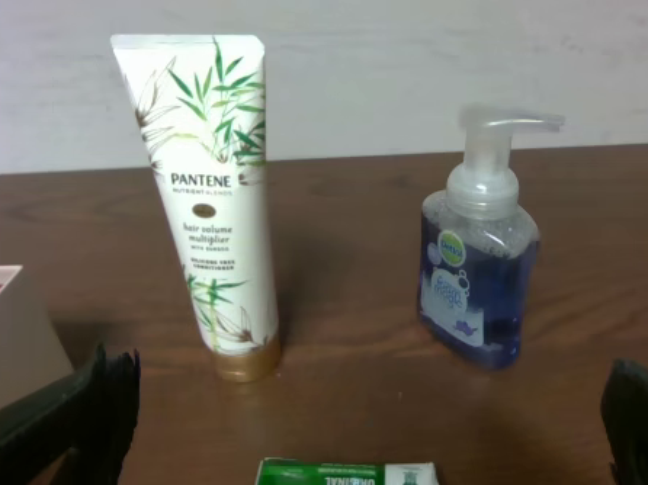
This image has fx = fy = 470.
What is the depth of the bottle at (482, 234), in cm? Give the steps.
Physical size ~ 7.4 cm
Edges: (421, 223), (538, 245)
Size in the image = sqrt((538 - 421)**2 + (245 - 223)**2) = 119 px
Distance = focal length * physical size / size in the image = 470 * 7.4 / 119 = 29.2 cm
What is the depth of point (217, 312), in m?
0.288
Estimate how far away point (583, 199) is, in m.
0.517
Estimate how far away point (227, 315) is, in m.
0.289
